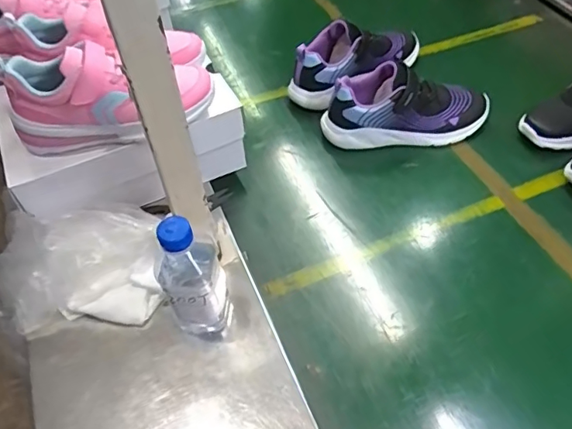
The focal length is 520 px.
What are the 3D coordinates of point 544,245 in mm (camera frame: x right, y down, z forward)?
(336, 40, 673)

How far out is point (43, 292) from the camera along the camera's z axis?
59.3cm

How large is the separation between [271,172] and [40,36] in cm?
35.3

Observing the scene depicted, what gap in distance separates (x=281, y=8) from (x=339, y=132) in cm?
38.7

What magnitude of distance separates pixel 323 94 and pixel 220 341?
41.7cm

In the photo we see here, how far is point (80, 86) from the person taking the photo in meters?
0.56

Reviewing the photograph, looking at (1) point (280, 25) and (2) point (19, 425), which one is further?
(2) point (19, 425)

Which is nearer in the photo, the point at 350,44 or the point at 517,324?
the point at 517,324

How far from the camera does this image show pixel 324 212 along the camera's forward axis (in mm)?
720

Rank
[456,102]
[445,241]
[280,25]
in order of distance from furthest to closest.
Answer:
[280,25], [456,102], [445,241]

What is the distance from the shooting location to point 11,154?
604mm

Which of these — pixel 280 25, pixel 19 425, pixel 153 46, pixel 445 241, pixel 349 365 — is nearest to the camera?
pixel 153 46

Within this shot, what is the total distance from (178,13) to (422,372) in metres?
0.81

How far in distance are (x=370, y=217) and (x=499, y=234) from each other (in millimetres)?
169

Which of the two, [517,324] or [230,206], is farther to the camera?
[230,206]

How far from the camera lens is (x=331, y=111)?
2.526ft

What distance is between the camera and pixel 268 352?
1.839 ft

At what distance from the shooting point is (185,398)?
0.54 m

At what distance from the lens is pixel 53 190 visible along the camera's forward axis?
61.7cm

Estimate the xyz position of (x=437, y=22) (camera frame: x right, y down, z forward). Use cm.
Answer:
(39.6, -50.1, 135.2)

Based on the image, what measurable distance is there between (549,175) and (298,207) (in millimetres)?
362

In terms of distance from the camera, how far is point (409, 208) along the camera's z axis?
721 mm

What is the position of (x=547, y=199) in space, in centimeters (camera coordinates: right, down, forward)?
(36.2, -2.1, 71.7)
